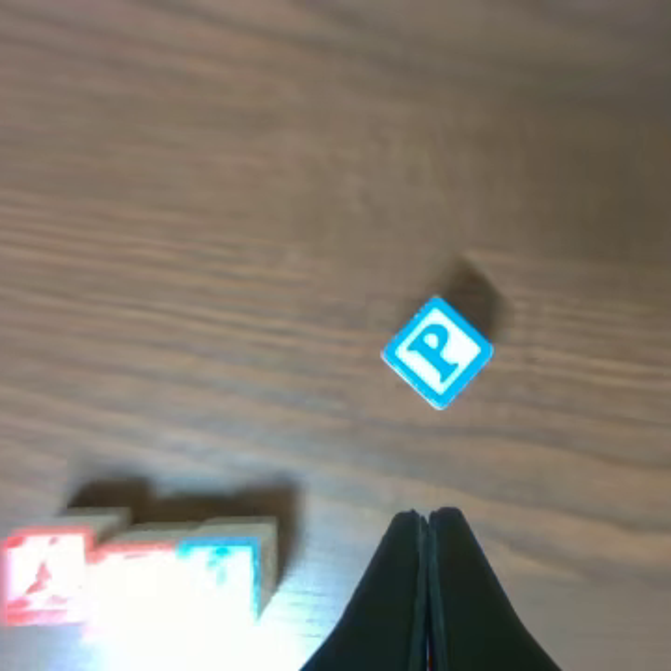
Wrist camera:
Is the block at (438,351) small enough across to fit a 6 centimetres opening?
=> yep
